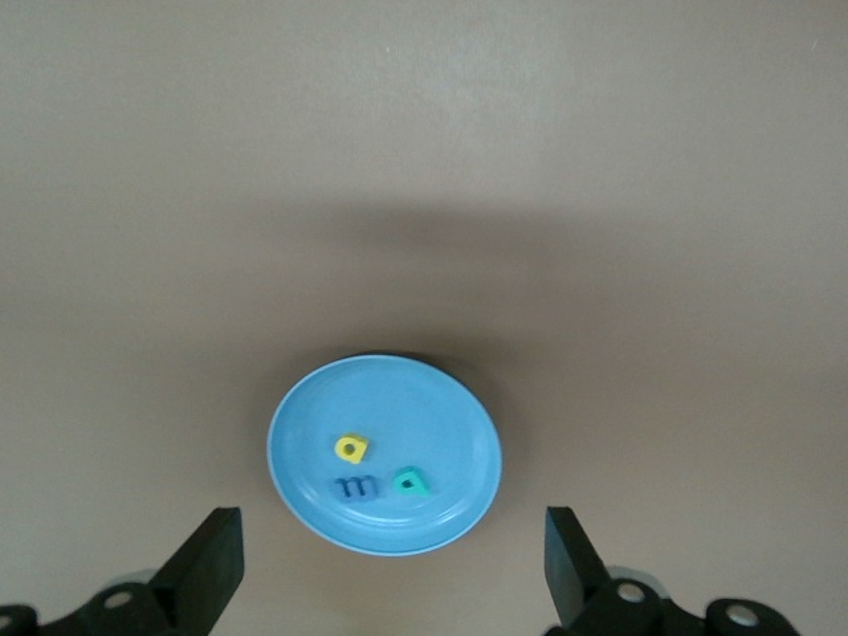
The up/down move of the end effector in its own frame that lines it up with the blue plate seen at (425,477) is 10.0 centimetres down.
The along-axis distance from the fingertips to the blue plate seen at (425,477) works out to 28.4 centimetres.
